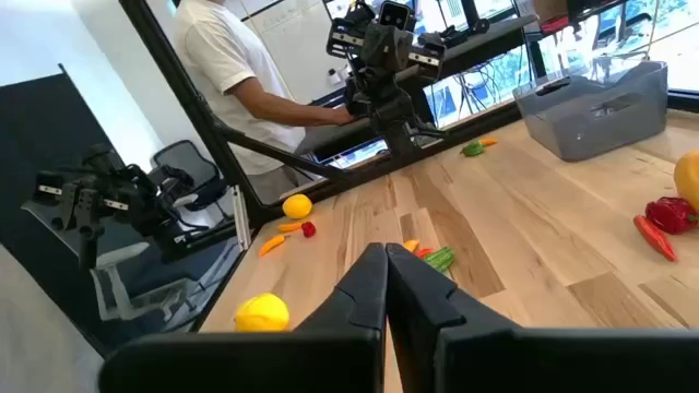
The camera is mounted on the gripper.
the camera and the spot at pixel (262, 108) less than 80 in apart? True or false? true
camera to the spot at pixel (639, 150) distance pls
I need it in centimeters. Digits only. 43
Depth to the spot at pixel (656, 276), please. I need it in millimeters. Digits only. 272
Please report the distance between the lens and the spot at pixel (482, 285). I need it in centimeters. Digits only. 35
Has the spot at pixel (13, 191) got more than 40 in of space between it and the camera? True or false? true
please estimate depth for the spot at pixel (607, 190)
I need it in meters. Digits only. 0.39
